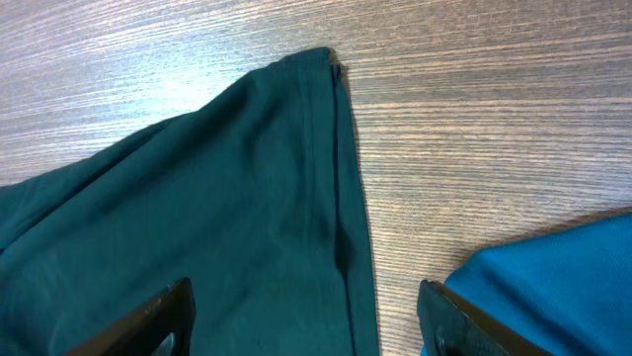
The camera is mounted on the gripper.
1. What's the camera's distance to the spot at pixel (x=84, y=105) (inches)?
10.1 in
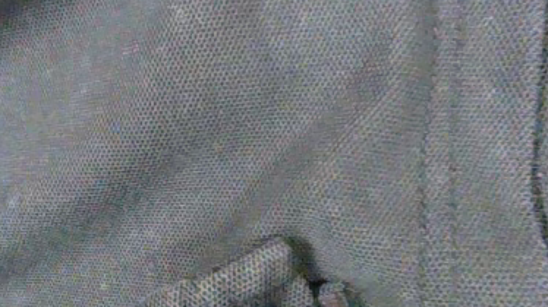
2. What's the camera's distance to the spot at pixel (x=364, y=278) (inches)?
3.8 in
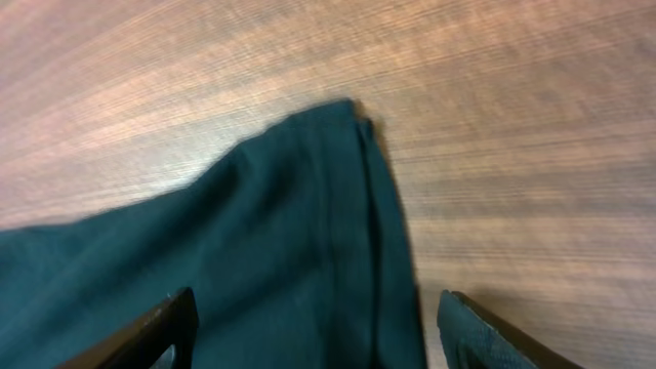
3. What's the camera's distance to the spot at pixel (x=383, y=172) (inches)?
4.7 in
